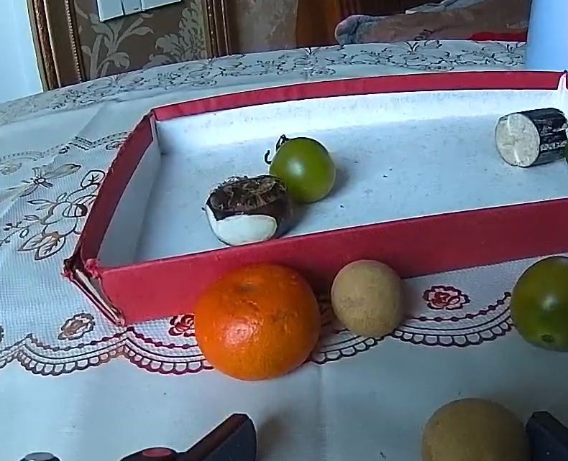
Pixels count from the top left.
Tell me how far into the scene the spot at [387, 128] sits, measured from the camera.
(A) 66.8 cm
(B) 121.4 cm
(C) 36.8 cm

(C)

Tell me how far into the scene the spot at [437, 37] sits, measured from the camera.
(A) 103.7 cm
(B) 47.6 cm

(A)

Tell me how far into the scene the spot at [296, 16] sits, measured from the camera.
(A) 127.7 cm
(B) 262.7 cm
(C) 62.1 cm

(A)

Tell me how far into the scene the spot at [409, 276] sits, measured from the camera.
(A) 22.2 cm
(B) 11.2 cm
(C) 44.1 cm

(A)

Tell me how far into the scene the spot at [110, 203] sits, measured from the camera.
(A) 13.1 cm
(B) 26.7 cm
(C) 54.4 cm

(B)

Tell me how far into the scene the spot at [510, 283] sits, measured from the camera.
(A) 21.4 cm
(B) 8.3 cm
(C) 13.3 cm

(A)

